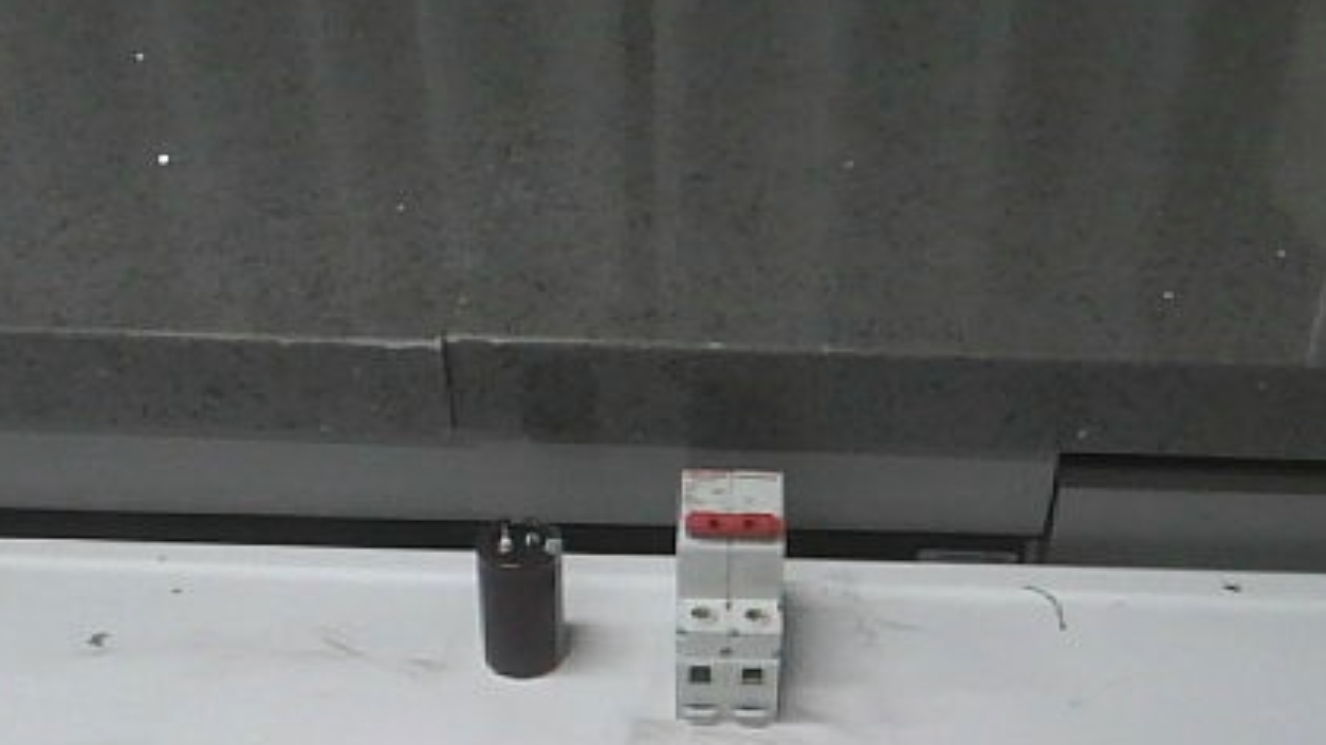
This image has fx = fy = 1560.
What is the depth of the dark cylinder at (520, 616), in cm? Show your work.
Real span: about 5.7 cm
Edge pixels: (517, 520), (523, 676)
Apparent span = sqrt((523 - 517)^2 + (676 - 520)^2) = 156 px
Depth = focal length * real span / apparent span = 1560 * 5.7 / 156 = 57.0 cm
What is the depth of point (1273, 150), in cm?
69.0
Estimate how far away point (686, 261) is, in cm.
60.6
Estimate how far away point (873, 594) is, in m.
0.596
